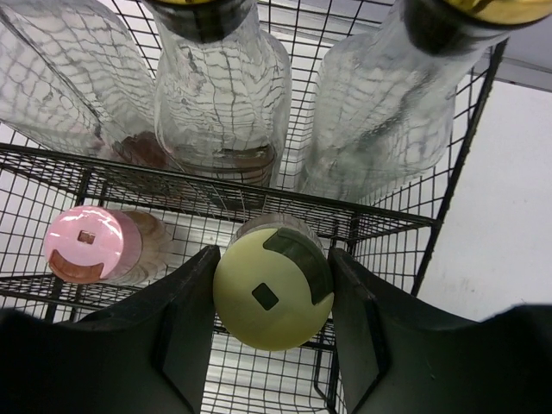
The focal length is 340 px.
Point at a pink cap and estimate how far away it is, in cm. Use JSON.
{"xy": [92, 243], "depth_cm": 19.6}
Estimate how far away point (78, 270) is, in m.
0.194
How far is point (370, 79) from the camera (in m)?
0.124
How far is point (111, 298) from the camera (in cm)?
31.6
